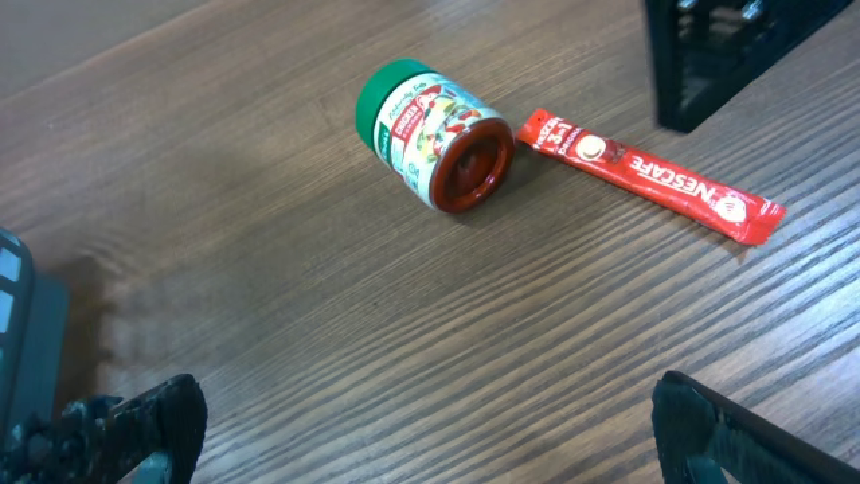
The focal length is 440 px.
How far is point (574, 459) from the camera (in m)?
0.19
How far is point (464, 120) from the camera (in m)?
0.23
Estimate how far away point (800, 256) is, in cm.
21.7
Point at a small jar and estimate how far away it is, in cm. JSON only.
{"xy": [437, 135], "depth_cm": 22.9}
